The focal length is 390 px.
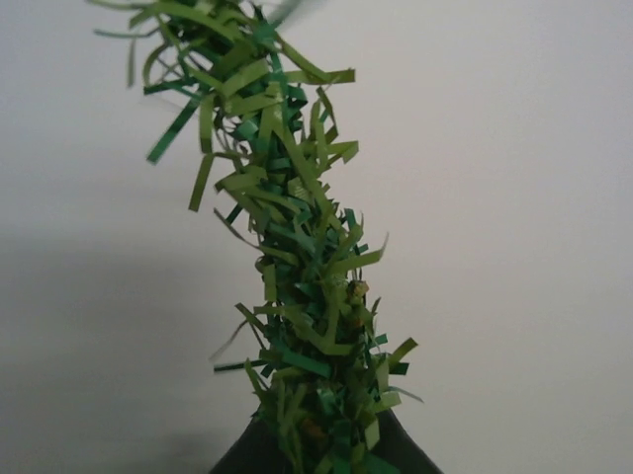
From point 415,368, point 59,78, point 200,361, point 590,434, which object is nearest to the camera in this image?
point 59,78

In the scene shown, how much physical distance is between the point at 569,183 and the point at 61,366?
0.902ft

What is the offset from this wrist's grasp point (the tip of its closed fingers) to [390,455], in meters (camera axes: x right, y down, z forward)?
(0.009, -0.005, -0.042)

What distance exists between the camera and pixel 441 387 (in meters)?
0.228

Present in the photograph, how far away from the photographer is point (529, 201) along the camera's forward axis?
209 mm

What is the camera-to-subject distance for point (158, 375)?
19.0 cm

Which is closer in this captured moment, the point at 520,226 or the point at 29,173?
the point at 29,173

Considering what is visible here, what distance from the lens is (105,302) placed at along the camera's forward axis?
0.578 feet

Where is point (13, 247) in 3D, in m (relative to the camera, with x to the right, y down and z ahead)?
(-0.133, 0.003, 0.165)

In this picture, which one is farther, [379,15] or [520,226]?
[520,226]

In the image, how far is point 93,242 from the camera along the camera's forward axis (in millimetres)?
171

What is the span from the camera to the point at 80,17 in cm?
15.8

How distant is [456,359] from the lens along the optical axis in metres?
0.223

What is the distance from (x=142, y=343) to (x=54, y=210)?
0.071 metres

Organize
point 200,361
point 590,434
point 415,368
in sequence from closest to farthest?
point 200,361 → point 415,368 → point 590,434

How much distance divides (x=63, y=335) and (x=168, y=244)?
0.210ft

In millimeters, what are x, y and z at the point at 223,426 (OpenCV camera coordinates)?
(-52, 100, 207)

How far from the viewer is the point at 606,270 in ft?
0.743

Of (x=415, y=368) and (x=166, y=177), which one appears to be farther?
(x=415, y=368)

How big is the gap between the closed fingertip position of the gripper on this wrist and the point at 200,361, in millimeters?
118

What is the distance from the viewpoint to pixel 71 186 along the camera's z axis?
166 mm

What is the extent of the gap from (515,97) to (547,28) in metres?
0.034

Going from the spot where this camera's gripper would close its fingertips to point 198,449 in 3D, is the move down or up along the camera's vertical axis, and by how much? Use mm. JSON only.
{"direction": "down", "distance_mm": 78}

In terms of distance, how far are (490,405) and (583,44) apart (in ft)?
0.686

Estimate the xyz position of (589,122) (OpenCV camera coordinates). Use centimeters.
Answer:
(14.3, -6.3, 20.4)

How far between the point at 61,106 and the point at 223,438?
18.0 cm

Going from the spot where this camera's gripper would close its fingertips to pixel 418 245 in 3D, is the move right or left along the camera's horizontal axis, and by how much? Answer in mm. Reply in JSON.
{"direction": "right", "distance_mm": 50}
